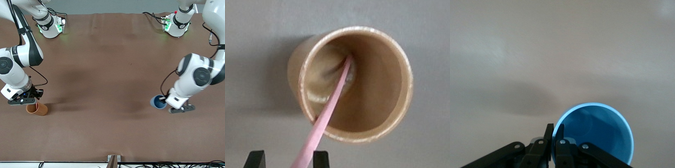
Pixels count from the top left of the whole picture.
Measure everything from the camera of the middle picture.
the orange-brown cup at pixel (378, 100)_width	0.080 meters.
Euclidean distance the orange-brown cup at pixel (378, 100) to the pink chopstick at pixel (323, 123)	0.077 meters.
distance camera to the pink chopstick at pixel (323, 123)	0.189 meters.
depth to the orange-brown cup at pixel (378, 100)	0.251 meters.
